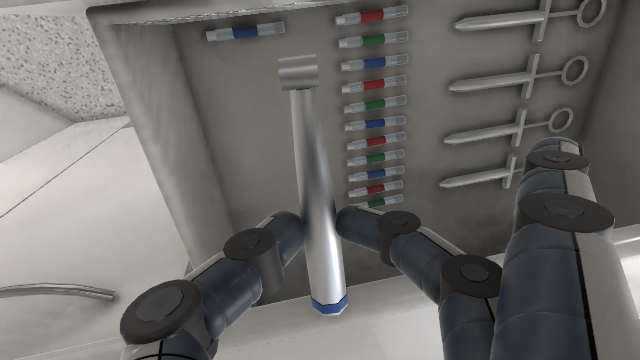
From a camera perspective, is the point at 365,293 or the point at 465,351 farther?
the point at 365,293

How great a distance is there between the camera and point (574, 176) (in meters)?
0.08

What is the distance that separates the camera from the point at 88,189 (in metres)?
0.47

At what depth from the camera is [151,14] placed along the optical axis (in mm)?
144

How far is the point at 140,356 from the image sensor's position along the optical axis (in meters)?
0.07

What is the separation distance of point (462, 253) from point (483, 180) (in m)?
0.30

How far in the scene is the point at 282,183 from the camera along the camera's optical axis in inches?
12.68

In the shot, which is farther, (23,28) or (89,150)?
(23,28)

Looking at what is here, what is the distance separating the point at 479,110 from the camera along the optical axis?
1.057ft

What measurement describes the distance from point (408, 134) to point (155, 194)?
35.7cm

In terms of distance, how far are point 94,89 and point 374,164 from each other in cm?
92.5

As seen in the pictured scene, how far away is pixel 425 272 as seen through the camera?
9.4 centimetres

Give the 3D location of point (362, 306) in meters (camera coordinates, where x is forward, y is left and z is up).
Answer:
(0.185, -0.026, -0.078)

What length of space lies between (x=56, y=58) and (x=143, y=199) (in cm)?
71.2

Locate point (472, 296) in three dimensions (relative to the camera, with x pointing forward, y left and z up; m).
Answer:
(0.078, -0.040, -0.030)

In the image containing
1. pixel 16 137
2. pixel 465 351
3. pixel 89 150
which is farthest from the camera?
pixel 16 137

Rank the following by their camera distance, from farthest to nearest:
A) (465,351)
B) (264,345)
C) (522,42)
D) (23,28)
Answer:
(23,28) > (522,42) > (264,345) > (465,351)

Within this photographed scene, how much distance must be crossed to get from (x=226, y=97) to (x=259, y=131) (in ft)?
0.14

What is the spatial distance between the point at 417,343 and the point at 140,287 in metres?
0.24

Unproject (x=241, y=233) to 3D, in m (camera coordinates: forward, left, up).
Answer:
(0.116, 0.030, -0.021)

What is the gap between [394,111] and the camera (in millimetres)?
306

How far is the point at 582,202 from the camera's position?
0.07 metres

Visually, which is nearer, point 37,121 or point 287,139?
point 287,139
